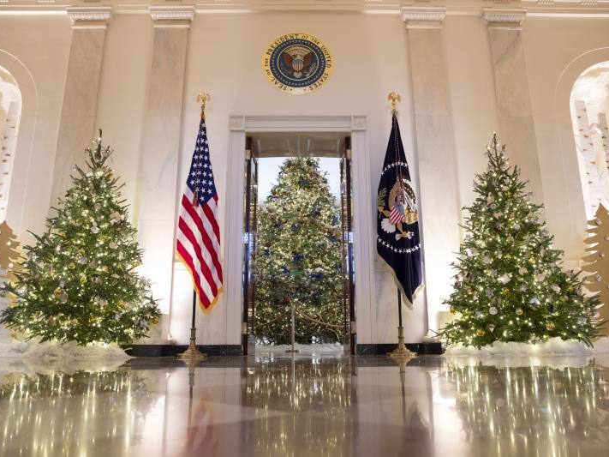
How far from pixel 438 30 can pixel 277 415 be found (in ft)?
28.5

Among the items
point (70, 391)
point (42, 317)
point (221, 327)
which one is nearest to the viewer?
point (70, 391)

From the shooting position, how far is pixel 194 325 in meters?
6.91

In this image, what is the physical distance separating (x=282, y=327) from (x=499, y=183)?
7.54 m

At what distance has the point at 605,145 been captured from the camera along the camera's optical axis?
8610mm

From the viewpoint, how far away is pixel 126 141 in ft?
26.0

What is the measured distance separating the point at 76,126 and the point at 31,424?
7.90 m

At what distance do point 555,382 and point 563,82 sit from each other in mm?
8092

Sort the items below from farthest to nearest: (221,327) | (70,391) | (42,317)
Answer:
(221,327) → (42,317) → (70,391)

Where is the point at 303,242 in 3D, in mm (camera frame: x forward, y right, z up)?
(12985, -21, -395)

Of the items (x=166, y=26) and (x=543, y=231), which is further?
(x=166, y=26)

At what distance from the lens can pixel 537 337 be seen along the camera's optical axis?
17.7 ft

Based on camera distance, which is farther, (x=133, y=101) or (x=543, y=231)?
(x=133, y=101)

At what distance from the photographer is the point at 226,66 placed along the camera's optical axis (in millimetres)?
8258

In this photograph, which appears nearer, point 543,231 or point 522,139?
point 543,231

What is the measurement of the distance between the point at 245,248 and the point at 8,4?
260 inches

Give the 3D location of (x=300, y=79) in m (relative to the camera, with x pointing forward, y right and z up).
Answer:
(8.19, -0.08, 2.71)

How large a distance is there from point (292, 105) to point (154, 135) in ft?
8.14

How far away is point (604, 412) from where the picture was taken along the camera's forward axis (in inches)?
47.1

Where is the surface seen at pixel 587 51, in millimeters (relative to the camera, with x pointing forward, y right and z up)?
(8544, 5407, 3375)

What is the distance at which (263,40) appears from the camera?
8.39 meters

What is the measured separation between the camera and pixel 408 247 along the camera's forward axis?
685cm

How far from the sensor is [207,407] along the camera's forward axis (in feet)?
5.01
